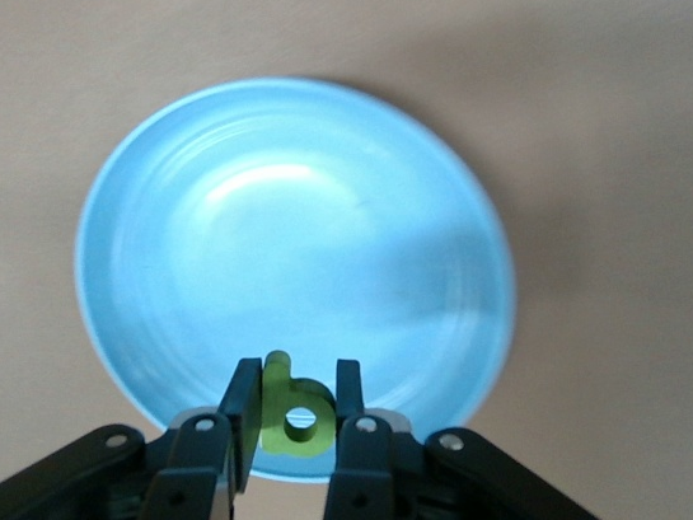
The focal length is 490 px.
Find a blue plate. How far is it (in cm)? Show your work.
Location: (275, 214)
Edges: (76, 245), (510, 264)
Apparent size = sqrt((510 - 76)^2 + (264 - 245)^2) = 434 px
Real size: about 19.3 cm
Distance = focal length * real size / apparent size = 490 * 19.3 / 434 = 21.8 cm
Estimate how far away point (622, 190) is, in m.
0.211
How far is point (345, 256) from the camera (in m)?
0.234
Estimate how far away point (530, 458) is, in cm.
25.6
